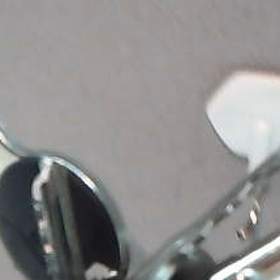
**Give me the depth of the white hexagonal hook at (x=253, y=110). Measure in m. Digits only.**
0.162

**Judging from the image, how far is the spot at (x=246, y=193) from the white hexagonal hook at (x=253, y=110)? Measure in m. Digits only.**
0.034

**Please report the distance between the lens and the spot at (x=198, y=21). Measure in m. Digits only.**
0.151

